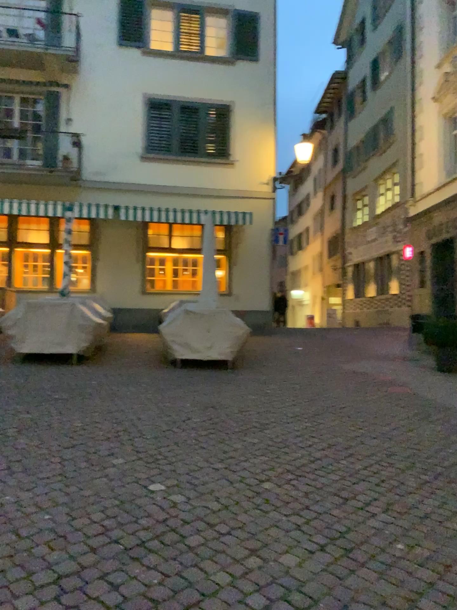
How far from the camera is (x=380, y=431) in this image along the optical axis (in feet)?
15.5

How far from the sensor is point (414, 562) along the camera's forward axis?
256cm

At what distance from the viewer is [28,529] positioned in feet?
8.84

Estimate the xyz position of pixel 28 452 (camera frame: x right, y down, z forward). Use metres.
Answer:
(-1.48, 1.15, 3.77)

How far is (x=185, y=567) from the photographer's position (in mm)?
2420

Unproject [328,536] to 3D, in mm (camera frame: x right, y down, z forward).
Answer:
(554, 1305, 2779)

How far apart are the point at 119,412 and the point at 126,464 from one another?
4.16 ft

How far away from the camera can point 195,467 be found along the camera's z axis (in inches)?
145

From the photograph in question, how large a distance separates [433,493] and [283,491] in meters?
1.01

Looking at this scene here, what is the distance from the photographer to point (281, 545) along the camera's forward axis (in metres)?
2.66

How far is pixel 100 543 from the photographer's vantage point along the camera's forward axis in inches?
102

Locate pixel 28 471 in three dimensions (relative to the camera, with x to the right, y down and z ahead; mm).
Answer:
(-1350, 1175, 3432)

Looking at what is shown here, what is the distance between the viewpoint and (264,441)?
14.3 ft

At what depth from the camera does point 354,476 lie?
11.9ft
